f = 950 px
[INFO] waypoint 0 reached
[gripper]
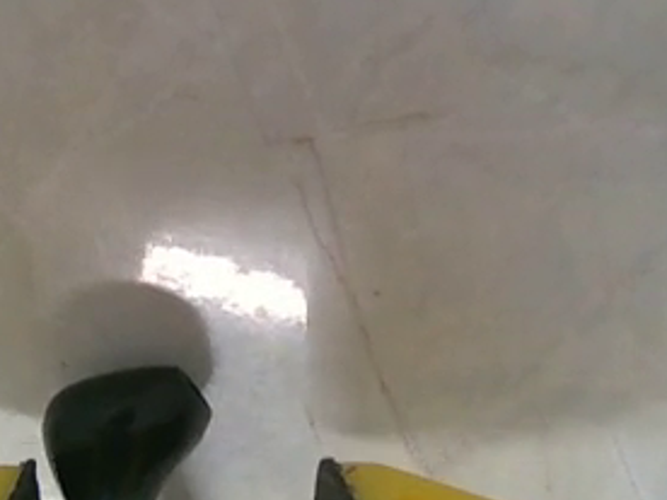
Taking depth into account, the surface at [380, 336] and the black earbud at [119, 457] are 1.1 inches apart.
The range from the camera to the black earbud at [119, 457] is 3.7 inches.
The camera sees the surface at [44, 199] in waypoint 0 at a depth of 3.4 inches.
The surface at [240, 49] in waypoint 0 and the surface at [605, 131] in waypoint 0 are 1.3 inches apart.
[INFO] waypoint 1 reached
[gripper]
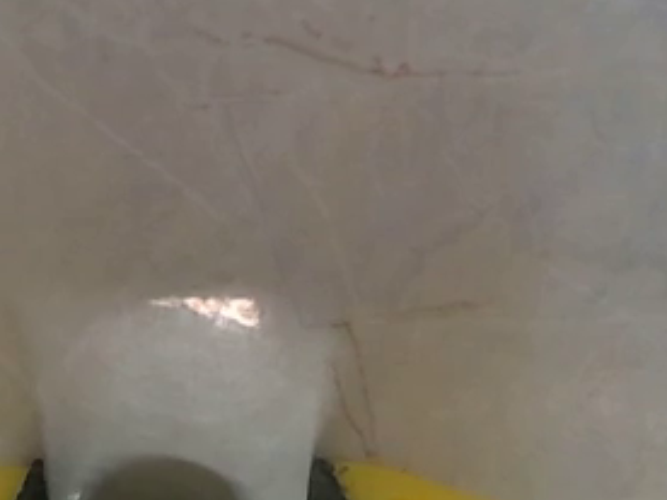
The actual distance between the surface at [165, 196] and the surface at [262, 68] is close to 0.5 inches.
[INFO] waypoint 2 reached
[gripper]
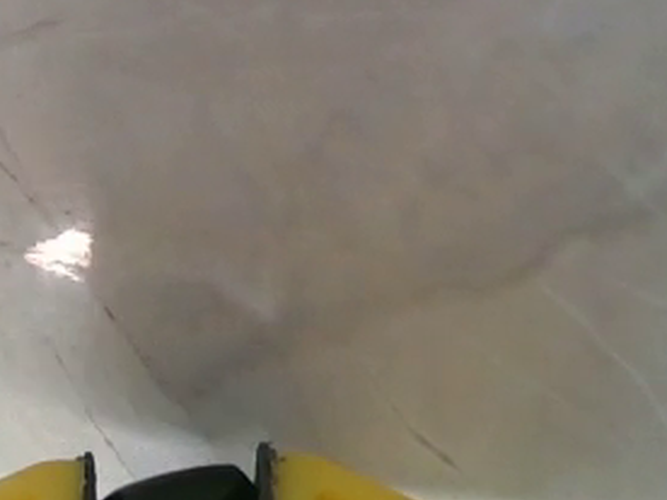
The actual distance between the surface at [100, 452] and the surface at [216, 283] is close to 1.1 inches.
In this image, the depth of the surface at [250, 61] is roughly 3.2 inches.
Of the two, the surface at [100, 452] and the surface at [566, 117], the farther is the surface at [100, 452].
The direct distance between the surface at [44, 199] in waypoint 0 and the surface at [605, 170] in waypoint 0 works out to 2.0 inches.
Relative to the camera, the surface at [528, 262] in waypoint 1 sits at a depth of 3.3 inches.
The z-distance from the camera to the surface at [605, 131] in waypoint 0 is 3.5 inches.
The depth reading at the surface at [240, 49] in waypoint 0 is 3.2 inches.
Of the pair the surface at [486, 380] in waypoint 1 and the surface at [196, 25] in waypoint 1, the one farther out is the surface at [486, 380] in waypoint 1.
